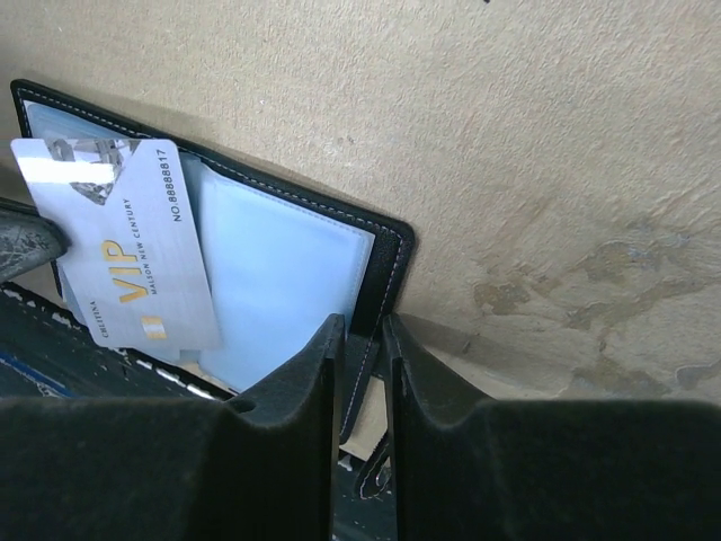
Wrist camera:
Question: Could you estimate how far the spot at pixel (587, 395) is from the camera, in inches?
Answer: About 5.3 in.

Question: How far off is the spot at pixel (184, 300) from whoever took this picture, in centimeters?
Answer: About 16.8 cm.

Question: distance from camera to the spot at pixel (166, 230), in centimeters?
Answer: About 15.2 cm.

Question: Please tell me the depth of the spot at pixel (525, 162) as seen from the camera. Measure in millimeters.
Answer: About 111 mm.

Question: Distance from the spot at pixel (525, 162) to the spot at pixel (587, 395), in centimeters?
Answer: About 7.5 cm.

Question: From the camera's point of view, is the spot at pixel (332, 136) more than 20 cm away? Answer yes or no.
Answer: No.

